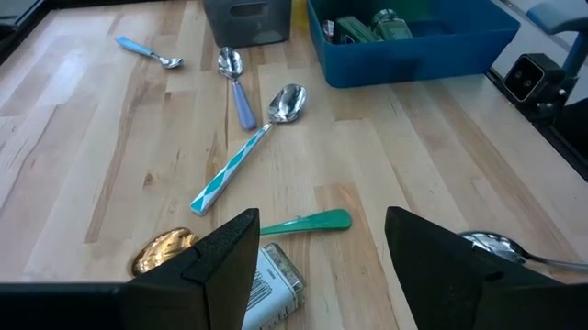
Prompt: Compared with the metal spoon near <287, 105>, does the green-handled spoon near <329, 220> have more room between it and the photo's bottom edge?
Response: No

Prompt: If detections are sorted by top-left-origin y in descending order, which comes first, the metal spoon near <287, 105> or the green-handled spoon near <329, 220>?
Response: The green-handled spoon

